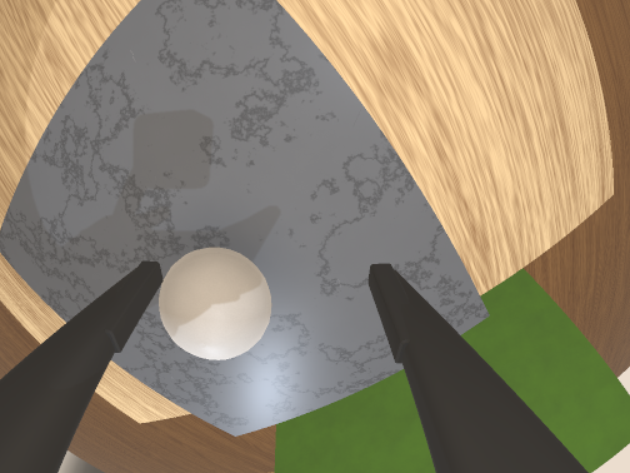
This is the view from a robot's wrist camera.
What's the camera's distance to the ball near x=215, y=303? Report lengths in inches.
I'd say 6.3 in.

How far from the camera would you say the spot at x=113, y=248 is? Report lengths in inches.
Depth: 8.4 in.

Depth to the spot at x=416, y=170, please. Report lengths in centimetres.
Maybe 19.8 cm.

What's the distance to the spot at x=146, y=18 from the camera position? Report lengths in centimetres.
I'd estimate 13.8 cm.

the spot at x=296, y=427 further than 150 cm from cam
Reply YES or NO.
NO.

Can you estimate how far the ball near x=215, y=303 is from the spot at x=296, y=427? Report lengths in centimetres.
They're about 63.8 cm apart.

